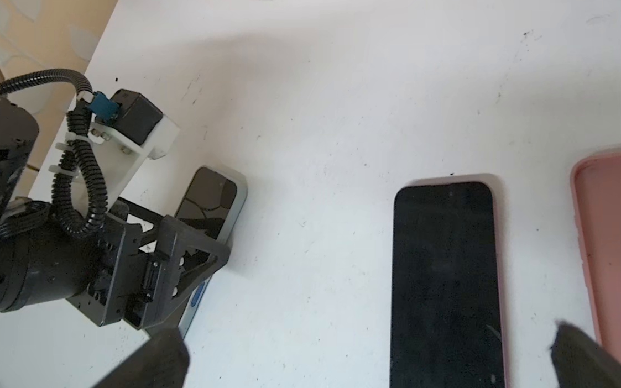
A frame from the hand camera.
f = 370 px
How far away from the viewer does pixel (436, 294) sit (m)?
Roughly 0.240 m.
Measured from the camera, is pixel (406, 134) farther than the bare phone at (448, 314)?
Yep.
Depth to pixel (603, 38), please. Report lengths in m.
Roughly 0.215 m.
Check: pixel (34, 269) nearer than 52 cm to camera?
Yep.
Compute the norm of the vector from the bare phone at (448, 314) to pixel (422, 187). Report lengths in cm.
Roughly 8.0 cm.
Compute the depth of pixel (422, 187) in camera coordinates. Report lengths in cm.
Roughly 26.1 cm.
